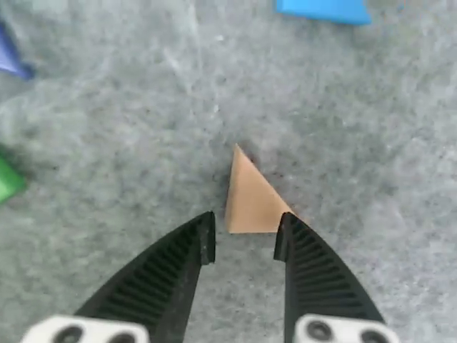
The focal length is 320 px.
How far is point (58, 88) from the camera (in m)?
0.11
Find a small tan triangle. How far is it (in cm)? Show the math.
Pixel: (246, 203)
Endpoints: (225, 213), (266, 180)
Size in pixels = sqrt((266 - 225)**2 + (213 - 180)**2) = 53 px
Physical size ~ 2.1 cm
Distance from the camera = focal length * physical size / size in pixels = 320 * 2.1 / 53 = 12.7 cm
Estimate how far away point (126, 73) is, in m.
0.11
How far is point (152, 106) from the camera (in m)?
0.12
